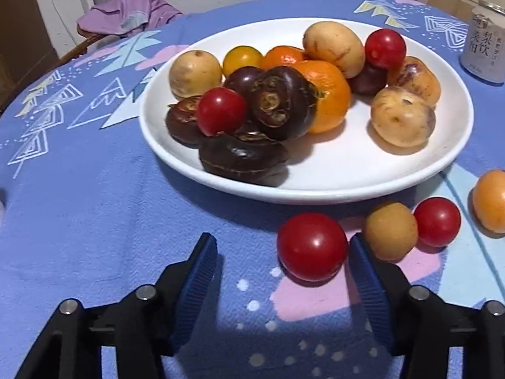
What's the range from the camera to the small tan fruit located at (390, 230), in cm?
11.8
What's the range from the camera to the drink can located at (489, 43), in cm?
21.5
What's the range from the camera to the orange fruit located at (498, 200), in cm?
11.9
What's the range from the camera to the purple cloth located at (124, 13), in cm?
75.8
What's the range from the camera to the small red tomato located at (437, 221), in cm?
12.0
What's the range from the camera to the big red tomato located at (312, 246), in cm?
11.0
